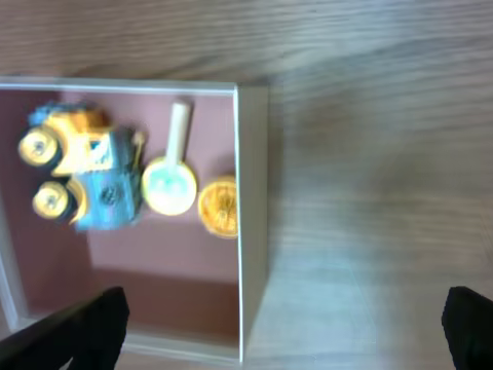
Query: Does the width of the yellow wheel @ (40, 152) fall short of 0.02 m?
(a) Yes (b) No
Result: b
Query: In the wrist camera image, does the yellow wheel need to be moved right or left to be at the container @ (191, 273)?
(a) left (b) right
Result: b
Query: If you start at the container @ (191, 273) and move toward the yellow wheel in the picture, do you go down or up?
(a) down (b) up
Result: b
